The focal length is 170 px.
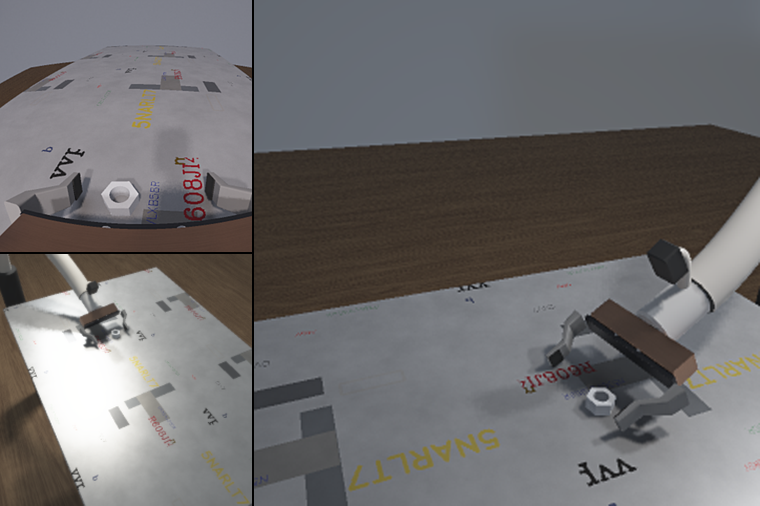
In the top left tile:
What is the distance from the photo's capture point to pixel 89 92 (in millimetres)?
349

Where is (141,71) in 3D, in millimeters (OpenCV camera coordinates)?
(39, -148, 453)

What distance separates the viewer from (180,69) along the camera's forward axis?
1.529ft

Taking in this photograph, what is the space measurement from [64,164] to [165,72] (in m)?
0.360

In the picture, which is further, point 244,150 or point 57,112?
point 57,112

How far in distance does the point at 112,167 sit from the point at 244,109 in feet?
0.793

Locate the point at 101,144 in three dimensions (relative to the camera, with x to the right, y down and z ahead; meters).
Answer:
(-0.030, 0.022, 0.204)

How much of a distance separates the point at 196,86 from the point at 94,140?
0.827 ft

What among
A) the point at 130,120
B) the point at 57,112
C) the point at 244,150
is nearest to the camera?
the point at 244,150

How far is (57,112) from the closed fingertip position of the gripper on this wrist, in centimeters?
21.2

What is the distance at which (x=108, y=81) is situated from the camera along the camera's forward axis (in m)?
0.399

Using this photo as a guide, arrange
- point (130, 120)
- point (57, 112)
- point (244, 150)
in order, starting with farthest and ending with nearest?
point (57, 112) > point (130, 120) > point (244, 150)

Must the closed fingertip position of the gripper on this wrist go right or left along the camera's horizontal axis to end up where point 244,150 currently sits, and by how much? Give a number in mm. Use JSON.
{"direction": "right", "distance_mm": 124}

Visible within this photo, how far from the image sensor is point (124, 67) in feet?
1.654

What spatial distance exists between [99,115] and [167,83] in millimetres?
179

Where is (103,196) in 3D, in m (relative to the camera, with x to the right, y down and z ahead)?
(-0.018, 0.055, 0.127)

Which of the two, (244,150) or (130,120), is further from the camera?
(130,120)

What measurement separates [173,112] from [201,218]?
16.9 cm

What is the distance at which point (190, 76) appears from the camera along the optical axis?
40.7 centimetres

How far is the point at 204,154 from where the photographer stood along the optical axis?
0.568ft

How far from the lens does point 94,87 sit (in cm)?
37.1

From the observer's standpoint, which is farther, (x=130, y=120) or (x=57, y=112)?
(x=57, y=112)

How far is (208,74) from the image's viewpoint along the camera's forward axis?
0.418 meters

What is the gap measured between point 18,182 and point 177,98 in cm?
27.3

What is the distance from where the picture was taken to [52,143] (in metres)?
0.212

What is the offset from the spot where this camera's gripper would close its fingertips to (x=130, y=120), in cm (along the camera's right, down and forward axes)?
(-0.7, -5.7, 10.9)
